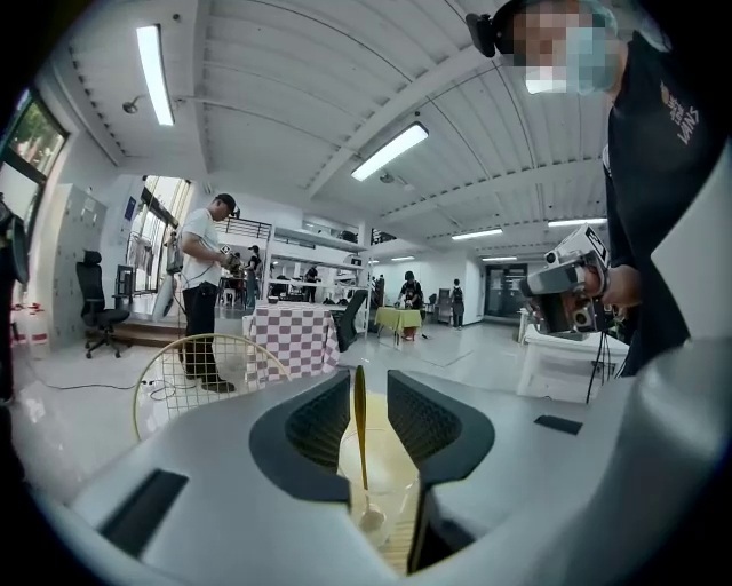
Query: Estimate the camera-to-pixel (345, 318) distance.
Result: 6ft
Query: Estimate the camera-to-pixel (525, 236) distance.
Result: 13ft
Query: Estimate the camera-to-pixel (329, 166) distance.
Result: 8ft
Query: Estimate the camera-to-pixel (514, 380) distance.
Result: 6ft
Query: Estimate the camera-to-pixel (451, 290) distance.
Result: 18ft
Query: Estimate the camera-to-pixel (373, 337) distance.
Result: 13ft
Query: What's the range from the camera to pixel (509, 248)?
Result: 16ft
